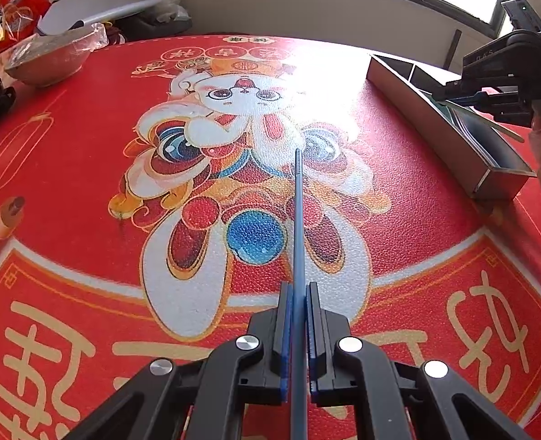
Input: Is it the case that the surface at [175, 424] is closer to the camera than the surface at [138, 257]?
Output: yep
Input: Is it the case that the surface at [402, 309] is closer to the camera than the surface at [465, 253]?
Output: yep
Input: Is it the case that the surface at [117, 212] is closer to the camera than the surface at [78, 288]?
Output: nope
